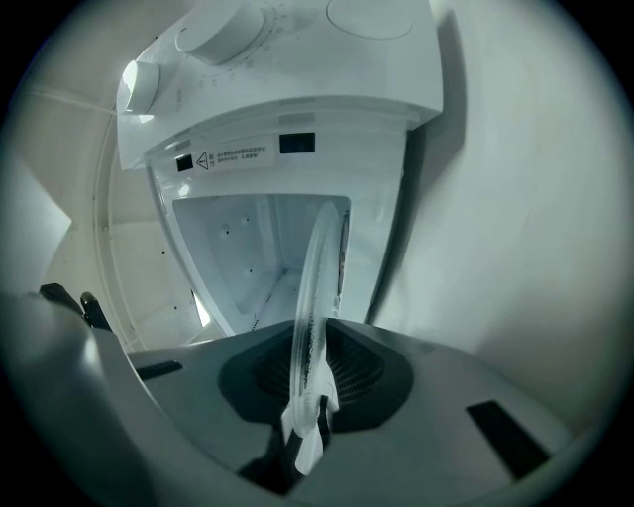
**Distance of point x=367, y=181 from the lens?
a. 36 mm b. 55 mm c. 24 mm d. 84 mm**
d. 84 mm

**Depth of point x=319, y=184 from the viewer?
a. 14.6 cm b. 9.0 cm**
b. 9.0 cm

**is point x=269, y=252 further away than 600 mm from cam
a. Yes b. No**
b. No

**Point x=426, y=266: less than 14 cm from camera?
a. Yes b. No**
a. Yes

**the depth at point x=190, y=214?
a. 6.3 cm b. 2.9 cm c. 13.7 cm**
c. 13.7 cm

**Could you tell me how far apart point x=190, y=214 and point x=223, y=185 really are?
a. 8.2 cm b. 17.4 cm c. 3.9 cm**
a. 8.2 cm

